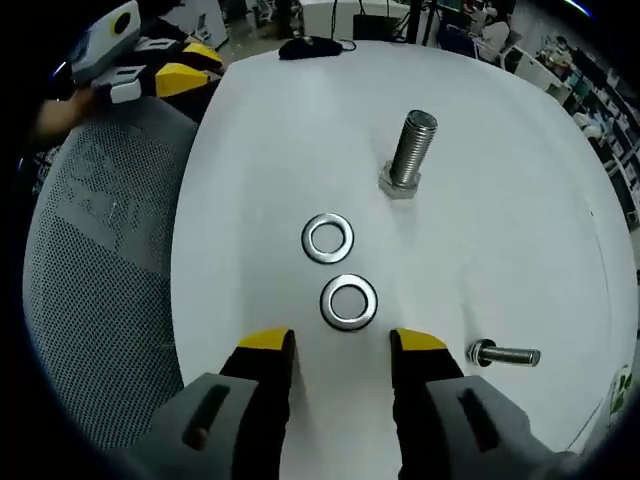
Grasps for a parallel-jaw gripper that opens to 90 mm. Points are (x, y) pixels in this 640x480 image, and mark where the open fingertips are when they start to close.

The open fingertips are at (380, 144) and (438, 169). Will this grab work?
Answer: Yes

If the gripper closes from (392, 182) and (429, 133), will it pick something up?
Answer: Yes

